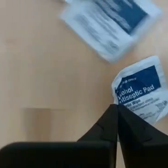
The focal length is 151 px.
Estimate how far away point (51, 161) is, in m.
0.036
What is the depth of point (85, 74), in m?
0.111
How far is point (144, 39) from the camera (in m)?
0.105
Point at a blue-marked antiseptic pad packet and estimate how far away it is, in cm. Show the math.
Position in the image: (142, 91)
Opposite edges: (130, 65), (154, 123)
Size in the image = sqrt((154 - 130)^2 + (123 - 65)^2) = 63 px
Physical size: about 4.5 cm
Distance from the camera = focal length * physical size / size in the image = 151 * 4.5 / 63 = 10.8 cm
